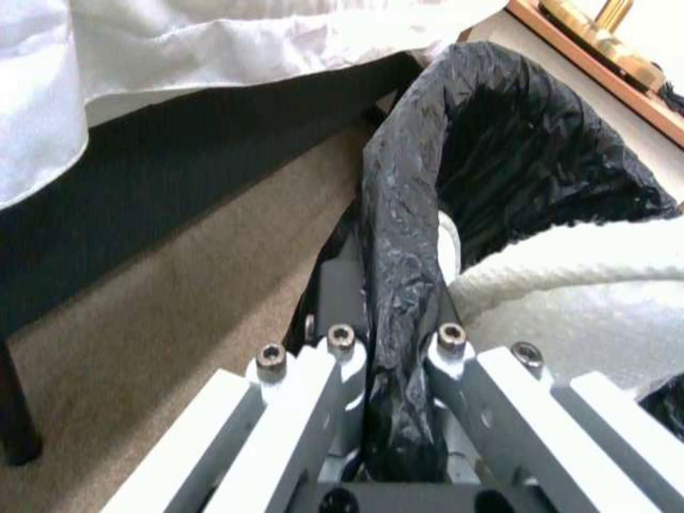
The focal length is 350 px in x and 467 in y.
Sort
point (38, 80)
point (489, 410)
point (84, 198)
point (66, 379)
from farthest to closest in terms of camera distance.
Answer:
point (66, 379)
point (84, 198)
point (38, 80)
point (489, 410)

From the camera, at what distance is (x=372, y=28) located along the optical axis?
0.293 meters

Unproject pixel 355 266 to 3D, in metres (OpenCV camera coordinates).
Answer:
(0.006, 0.003, 0.116)

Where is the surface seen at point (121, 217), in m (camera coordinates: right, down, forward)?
(-0.169, -0.021, 0.269)

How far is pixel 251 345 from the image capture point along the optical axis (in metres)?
0.531

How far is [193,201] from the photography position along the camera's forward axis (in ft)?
1.058

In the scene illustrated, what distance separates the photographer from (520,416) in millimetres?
66

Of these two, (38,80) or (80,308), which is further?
(80,308)

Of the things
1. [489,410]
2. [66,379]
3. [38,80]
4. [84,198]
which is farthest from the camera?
[66,379]

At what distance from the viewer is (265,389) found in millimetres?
85

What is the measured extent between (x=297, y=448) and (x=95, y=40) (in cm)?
12.5

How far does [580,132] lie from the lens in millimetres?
187

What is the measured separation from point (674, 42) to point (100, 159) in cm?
102.1

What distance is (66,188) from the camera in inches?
8.77

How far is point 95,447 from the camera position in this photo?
0.388 meters

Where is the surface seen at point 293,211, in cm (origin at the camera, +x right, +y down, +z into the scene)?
(-9.4, -6.8, 73.0)

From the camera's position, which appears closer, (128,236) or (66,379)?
(128,236)

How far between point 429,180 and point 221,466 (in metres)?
0.095

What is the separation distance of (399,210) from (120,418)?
17.21 inches

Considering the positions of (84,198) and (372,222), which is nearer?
(372,222)

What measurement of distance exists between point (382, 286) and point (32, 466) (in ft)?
1.473

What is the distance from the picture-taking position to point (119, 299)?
1.596 feet

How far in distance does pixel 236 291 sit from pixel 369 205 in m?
0.486
